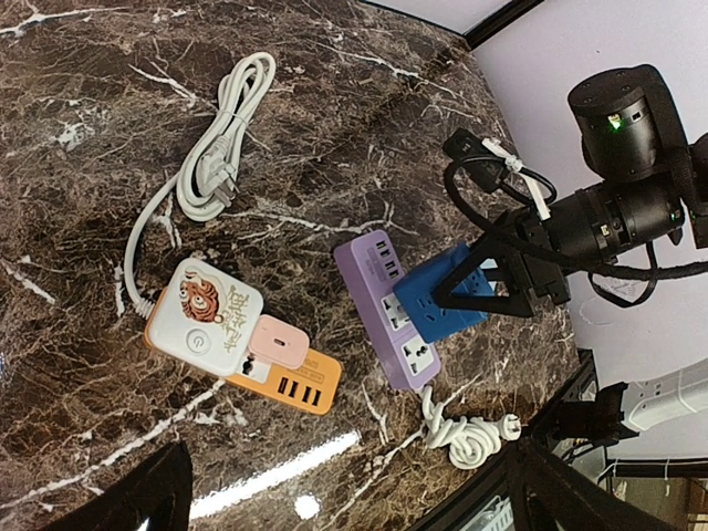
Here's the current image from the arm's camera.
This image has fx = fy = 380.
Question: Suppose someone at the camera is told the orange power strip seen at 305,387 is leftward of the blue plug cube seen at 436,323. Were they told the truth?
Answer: yes

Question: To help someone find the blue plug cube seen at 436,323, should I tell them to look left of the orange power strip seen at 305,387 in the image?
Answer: no

